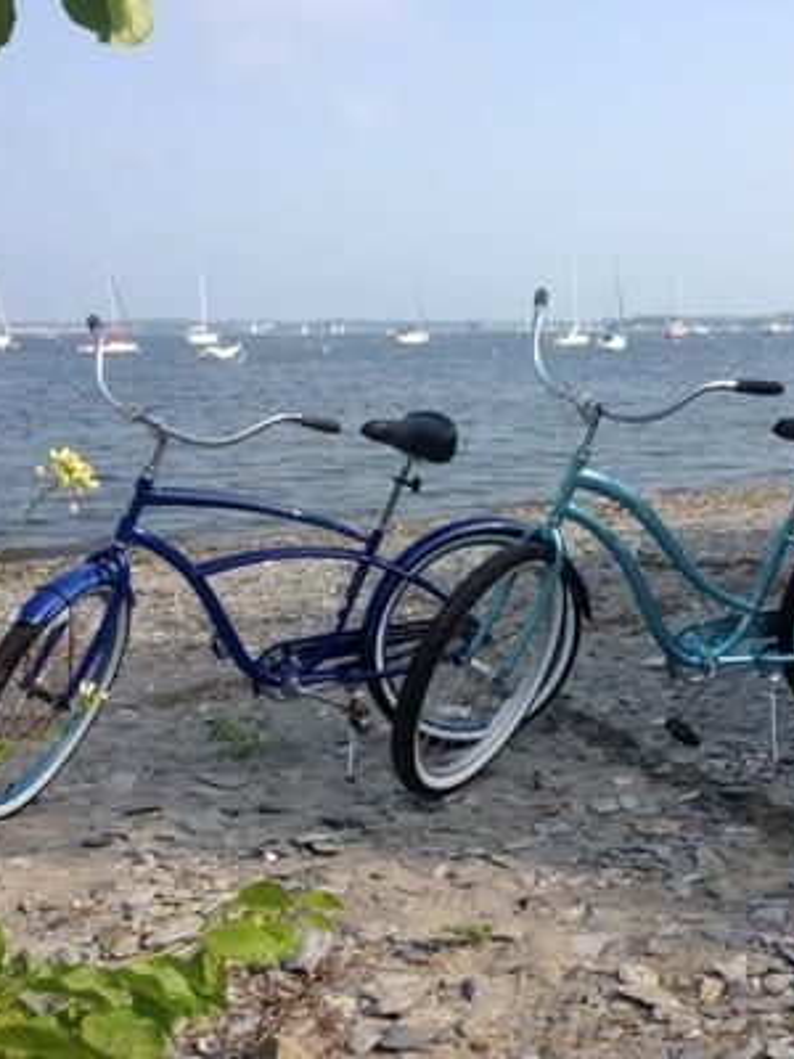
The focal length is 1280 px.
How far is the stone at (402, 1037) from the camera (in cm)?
310.7
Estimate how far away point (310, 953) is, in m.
3.51
